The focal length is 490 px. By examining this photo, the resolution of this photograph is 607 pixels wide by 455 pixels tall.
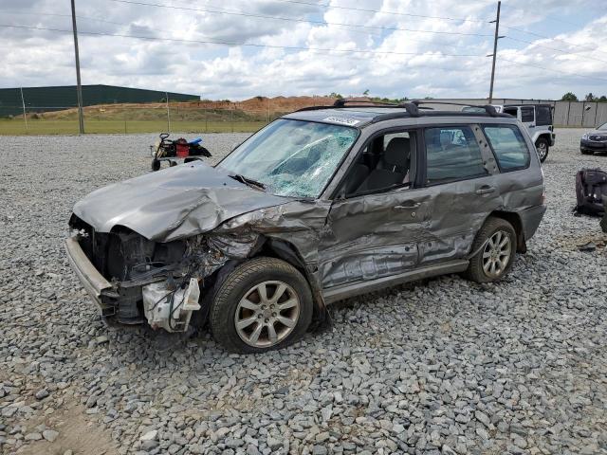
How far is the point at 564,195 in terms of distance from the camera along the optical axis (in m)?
10.7

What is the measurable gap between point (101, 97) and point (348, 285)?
61.2m

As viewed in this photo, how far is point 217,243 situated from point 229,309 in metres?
0.48

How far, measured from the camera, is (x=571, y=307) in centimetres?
480

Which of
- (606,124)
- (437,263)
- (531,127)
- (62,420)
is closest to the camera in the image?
(62,420)

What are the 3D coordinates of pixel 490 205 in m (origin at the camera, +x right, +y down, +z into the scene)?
(1.91, -0.23, 4.97)

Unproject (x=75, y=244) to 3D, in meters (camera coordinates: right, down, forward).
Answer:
(-1.91, 0.14, 4.08)

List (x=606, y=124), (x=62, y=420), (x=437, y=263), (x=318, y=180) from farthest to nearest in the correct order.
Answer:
(x=606, y=124) → (x=437, y=263) → (x=318, y=180) → (x=62, y=420)

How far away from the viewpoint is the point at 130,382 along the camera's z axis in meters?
3.40

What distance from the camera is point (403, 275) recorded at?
4.40 m

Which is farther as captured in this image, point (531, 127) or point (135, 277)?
point (531, 127)

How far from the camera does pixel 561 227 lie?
7766 millimetres

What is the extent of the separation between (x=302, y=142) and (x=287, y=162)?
0.29 metres

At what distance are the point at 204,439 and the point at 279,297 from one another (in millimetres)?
1164

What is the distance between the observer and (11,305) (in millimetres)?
4445

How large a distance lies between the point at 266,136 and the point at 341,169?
4.12ft

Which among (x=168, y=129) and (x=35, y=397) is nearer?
(x=35, y=397)

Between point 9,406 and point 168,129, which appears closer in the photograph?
point 9,406

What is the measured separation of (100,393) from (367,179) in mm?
2636

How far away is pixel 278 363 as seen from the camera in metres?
3.64

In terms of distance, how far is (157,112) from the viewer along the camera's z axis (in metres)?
50.1

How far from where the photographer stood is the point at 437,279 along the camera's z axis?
17.5 feet

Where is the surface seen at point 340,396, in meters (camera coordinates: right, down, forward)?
(0.25, 1.14, 3.29)
